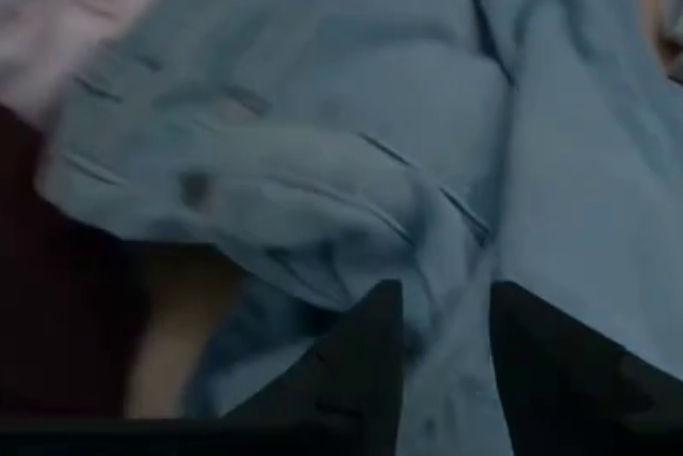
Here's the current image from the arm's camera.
Sideways direction to move the gripper away from the maroon garment at column 9, row 344?
right

to line up with the light blue garment at column 385, row 107, should the gripper go left or right?
left

Hey, is the pale pink garment at column 27, row 31 at most 10 centimeters away from the gripper's fingertips if you measure in a straight line?
no

down or up in the image to keep the gripper away from the light blue garment at column 385, row 107?
down

